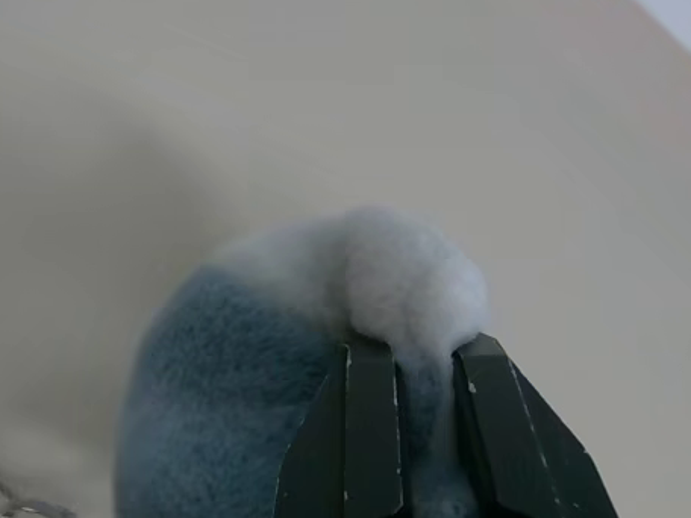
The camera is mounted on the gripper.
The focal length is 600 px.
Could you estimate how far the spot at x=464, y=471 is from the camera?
74 mm or so.

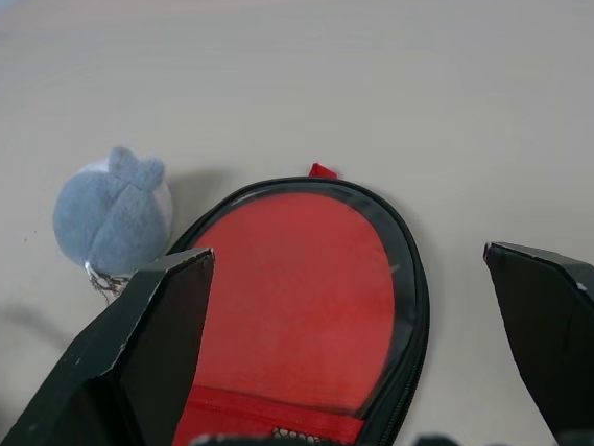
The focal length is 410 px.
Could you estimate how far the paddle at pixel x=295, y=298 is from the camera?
247 mm or so.

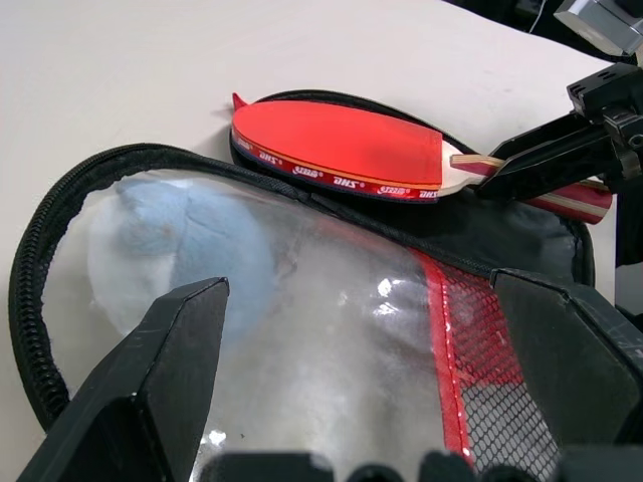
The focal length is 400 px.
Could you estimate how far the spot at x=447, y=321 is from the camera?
189 mm or so.

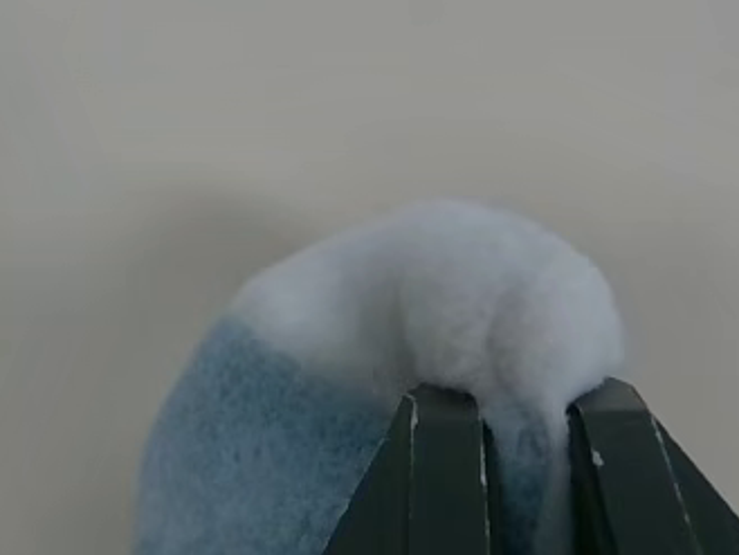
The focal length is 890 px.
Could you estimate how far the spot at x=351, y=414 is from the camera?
98 mm or so.

